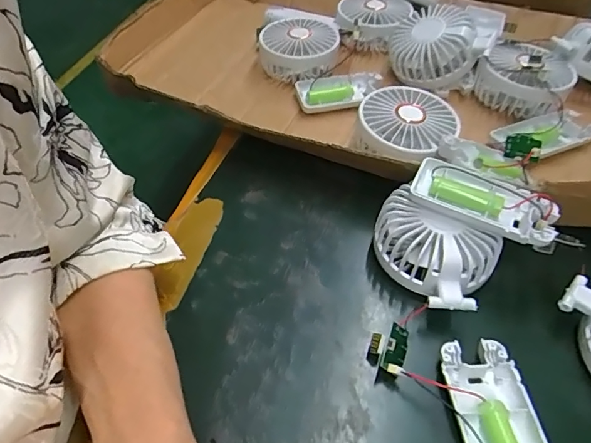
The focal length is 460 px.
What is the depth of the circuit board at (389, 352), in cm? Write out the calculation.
Edge pixels: (394, 322), (394, 376)
Real span ~ 3.5 cm
Span in the image = 376 - 322 = 54 px
Distance from the camera = focal length * real span / span in the image = 460 * 3.5 / 54 = 29.8 cm
